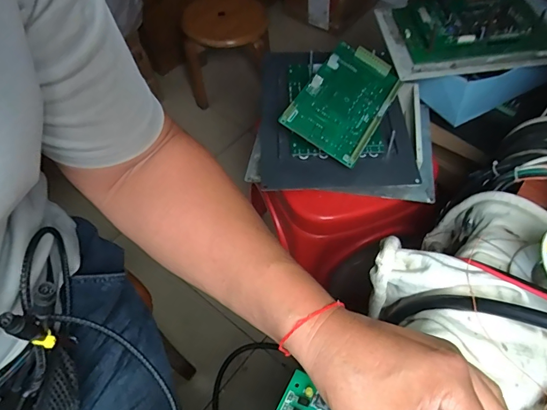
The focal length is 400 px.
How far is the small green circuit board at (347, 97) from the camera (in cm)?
58.2
